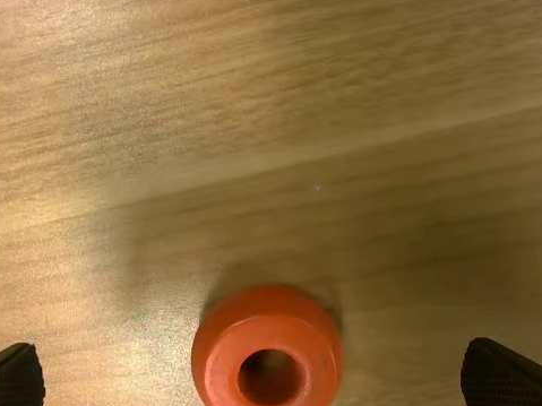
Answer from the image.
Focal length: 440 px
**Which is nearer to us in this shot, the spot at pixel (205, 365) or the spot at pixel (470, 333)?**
The spot at pixel (205, 365).

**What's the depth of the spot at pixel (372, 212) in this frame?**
0.134 metres.

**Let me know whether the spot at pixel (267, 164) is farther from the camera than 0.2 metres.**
Nope.

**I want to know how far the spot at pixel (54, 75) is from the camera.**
0.120 metres.

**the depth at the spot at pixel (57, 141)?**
0.123 metres.

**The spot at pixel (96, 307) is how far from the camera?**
0.132 metres.

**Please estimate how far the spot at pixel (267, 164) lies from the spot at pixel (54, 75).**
0.065 metres.

